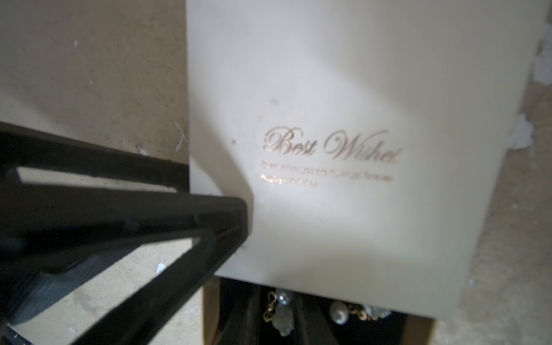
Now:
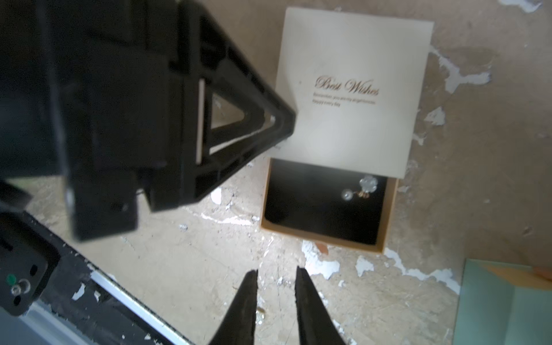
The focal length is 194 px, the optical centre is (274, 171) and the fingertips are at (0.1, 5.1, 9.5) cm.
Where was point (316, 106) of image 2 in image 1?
[270, 186]
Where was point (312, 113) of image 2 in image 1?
[265, 199]
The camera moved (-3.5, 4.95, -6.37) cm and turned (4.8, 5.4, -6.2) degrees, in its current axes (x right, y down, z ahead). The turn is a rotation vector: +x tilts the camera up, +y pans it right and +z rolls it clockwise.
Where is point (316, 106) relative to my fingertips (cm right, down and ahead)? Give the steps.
Match in image 1: (270, 186)
Lens distortion: small
With the camera's turn undone = (270, 186) rotated by (-4.8, -5.4, 6.2) degrees = (249, 201)
Parallax in y = 201 - 106 = 95 px
Pixels from centre = 201 - 171 = 30 px
Depth = (focal length × move down - pixels from centre × move ahead) / parallax = (194 × 4.95 - 30 × (-6.37)) / 95 = (960.3 - (-191.1)) / 95 = 1151.4 / 95 = 12.1 cm
Right of the camera ≈ 2.6 cm
Down from the camera ≈ -3.8 cm
Offset = (right, down, depth) - fingertips = (2.6, -3.8, 12.1) - (0.1, 5.1, 9.5) = (2.5, -8.9, 2.6) cm
Between the fingers? no
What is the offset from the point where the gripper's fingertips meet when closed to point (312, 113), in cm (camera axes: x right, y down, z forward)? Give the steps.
Match in image 1: (265, 199)
Lens distortion: small
With the camera's turn undone = (265, 199) rotated by (-4.8, -5.4, 6.2) degrees = (242, 214)
Parallax in y = 214 - 113 = 101 px
Pixels from centre = 214 - 171 = 43 px
Depth = (focal length × move down - pixels from centre × move ahead) / parallax = (194 × 4.95 - 43 × (-6.37)) / 101 = (960.3 - (-273.91)) / 101 = 1234.21 / 101 = 12.2 cm
Right of the camera ≈ 2.4 cm
Down from the camera ≈ -3.4 cm
Offset = (right, down, depth) - fingertips = (2.4, -3.4, 12.2) - (0.1, 5.1, 9.5) = (2.3, -8.5, 2.7) cm
Between the fingers? no
